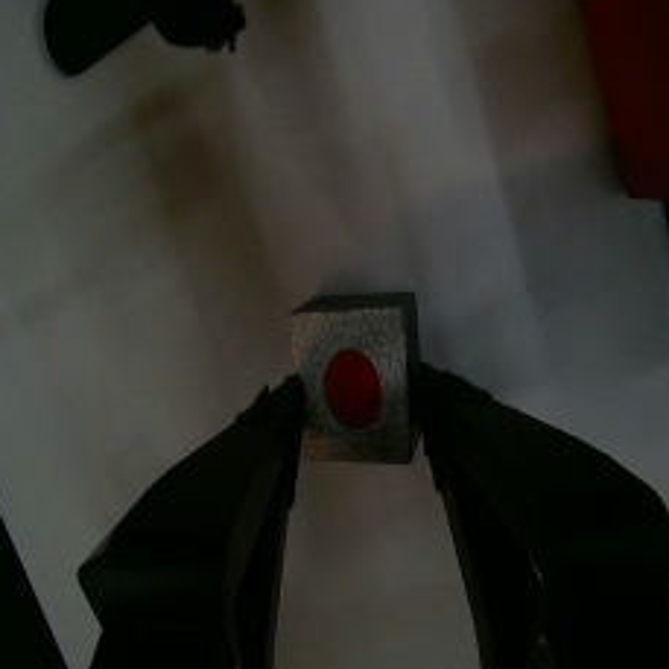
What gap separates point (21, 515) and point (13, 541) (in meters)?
0.012

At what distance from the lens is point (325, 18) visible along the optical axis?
0.457 ft

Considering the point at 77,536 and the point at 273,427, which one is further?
the point at 77,536

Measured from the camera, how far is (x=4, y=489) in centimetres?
19.1

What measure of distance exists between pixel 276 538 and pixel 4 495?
14.7 centimetres

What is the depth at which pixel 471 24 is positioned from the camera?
0.133m

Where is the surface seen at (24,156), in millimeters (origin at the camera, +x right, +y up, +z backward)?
(-110, 47, -163)

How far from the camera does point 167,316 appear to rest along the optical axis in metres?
0.165

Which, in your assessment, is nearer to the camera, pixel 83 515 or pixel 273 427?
pixel 273 427

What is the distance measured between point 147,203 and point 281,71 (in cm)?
5.7

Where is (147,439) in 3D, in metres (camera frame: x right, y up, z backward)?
(-0.072, -0.030, -0.176)

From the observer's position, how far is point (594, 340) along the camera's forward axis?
0.472ft

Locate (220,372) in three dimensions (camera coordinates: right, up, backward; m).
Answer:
(-0.041, -0.010, -0.166)

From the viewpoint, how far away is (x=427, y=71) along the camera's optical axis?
137 mm

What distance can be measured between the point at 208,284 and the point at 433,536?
0.345ft

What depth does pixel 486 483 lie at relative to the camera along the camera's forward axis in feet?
0.315

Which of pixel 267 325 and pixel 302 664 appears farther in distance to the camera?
pixel 302 664

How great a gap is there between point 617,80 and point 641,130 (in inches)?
0.49

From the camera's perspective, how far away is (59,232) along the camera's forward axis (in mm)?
166

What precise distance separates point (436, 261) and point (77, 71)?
5.09 inches

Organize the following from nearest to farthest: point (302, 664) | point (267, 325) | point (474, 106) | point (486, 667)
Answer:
point (486, 667) → point (474, 106) → point (267, 325) → point (302, 664)

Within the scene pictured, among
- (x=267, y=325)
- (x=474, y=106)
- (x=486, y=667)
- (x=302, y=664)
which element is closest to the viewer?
(x=486, y=667)

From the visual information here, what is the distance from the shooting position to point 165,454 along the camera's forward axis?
0.577ft
